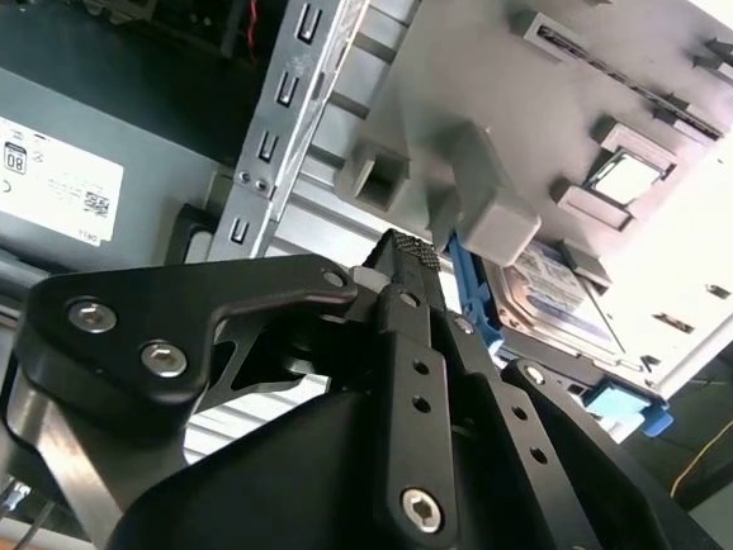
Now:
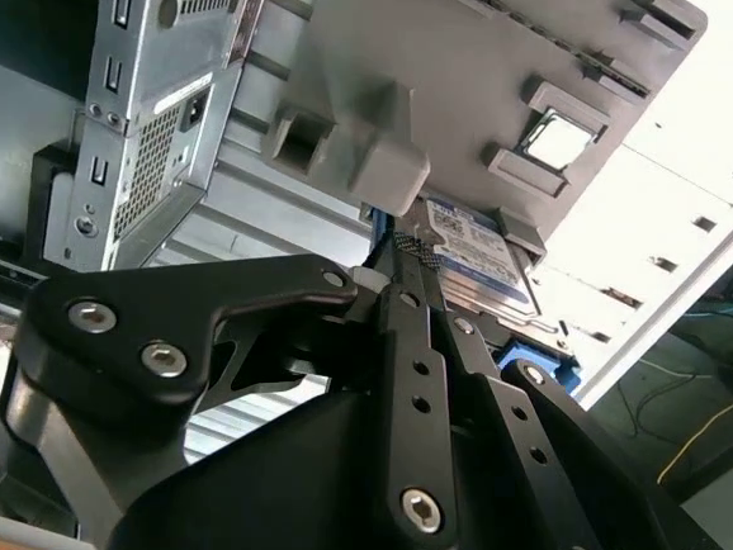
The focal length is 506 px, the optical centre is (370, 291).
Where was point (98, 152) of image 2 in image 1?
[241, 214]
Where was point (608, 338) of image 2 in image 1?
[658, 362]
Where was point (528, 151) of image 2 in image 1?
[595, 187]
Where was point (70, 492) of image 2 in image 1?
on the gripper
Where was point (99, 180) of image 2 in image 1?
[238, 239]
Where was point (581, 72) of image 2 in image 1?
[651, 113]
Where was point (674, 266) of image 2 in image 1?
[727, 294]
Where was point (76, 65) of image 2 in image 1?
[203, 123]
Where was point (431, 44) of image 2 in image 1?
[509, 87]
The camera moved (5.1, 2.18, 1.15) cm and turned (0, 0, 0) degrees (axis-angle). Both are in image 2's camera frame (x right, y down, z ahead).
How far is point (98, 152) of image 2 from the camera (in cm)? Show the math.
Same point in image 1: (241, 214)
Lens distortion: small
Corrected for the turn = (241, 214) rotated by (0, 0, 0) degrees = (241, 214)
Shift in x = 241 - 98 = 143 px
Pixels from centre = 241 - 370 = -129 px
Depth = (focal length × move right - pixels from centre × move ahead) / shift = (506 × 5.1 - (-129) × 1.15) / 143 = (2580.6 - (-148.35)) / 143 = 2728.95 / 143 = 19.1 cm
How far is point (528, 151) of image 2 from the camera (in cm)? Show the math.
Same point in image 1: (595, 187)
Lens distortion: small
Corrected for the turn = (595, 187) rotated by (0, 0, 0) degrees = (595, 187)
Shift in x = 595 - 528 = 67 px
Pixels from centre = 595 - 370 = 225 px
Depth = (focal length × move right - pixels from centre × move ahead) / shift = (506 × 5.1 - 225 × 1.15) / 67 = (2580.6 - 258.75) / 67 = 2321.85 / 67 = 34.7 cm
